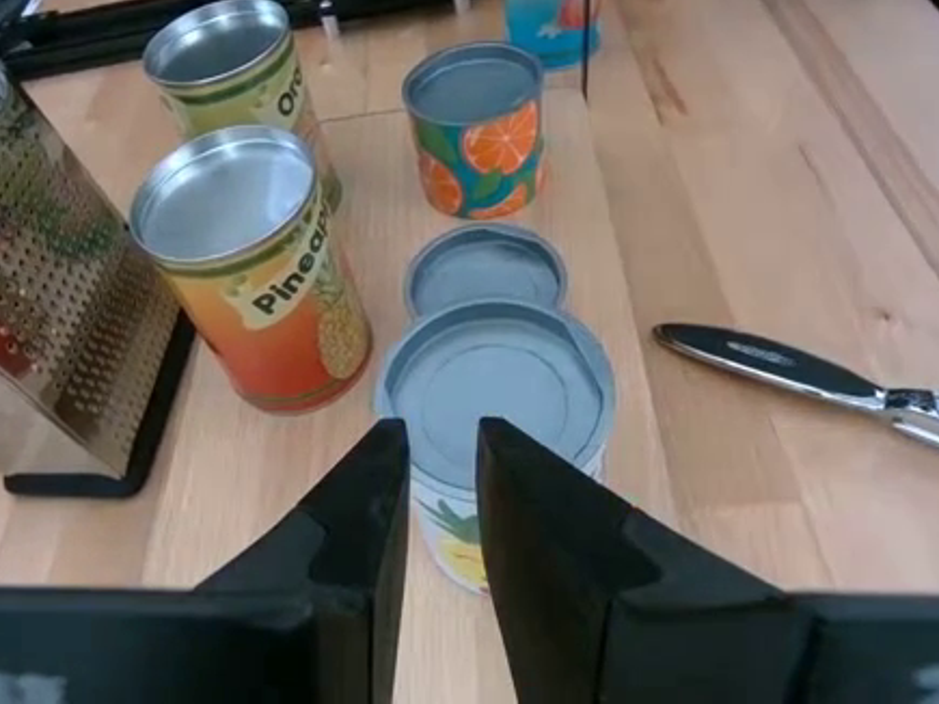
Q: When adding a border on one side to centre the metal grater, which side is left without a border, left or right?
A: right
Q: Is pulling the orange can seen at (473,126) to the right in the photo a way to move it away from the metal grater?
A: yes
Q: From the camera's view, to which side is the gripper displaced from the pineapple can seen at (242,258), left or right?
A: right
